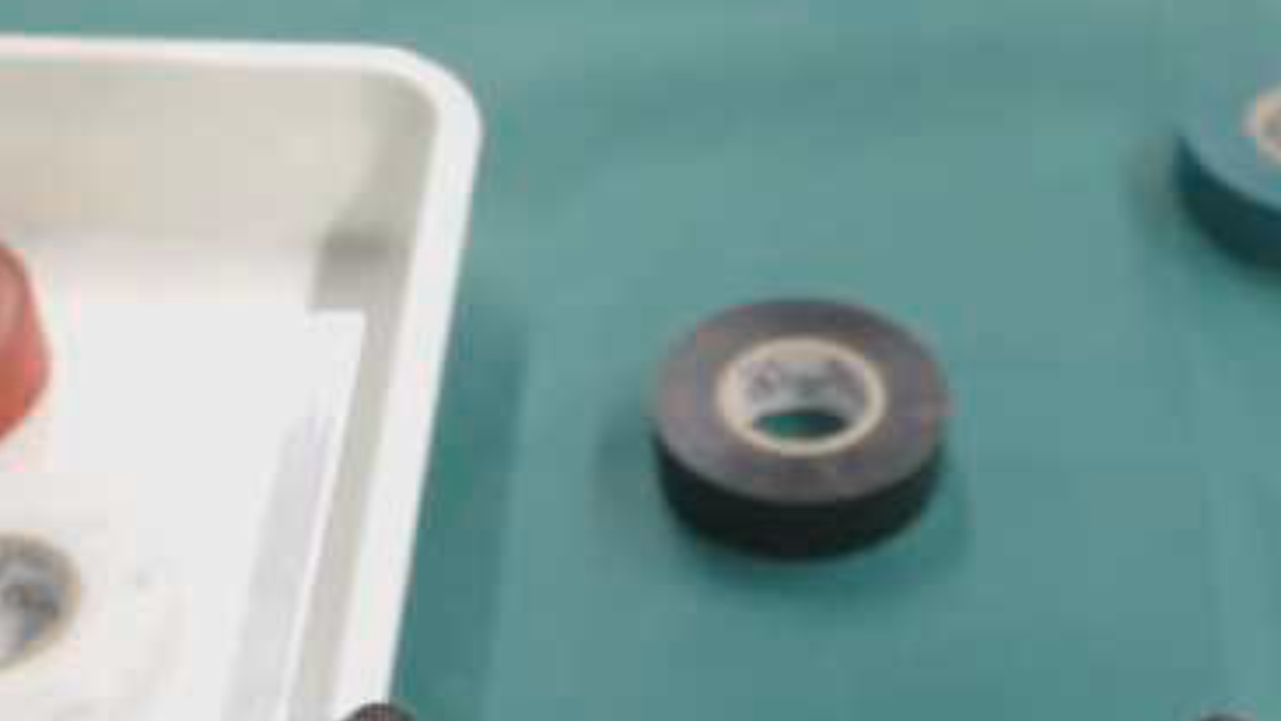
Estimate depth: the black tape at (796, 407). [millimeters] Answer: Close to 518 mm.
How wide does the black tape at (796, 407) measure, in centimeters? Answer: Approximately 6 cm.
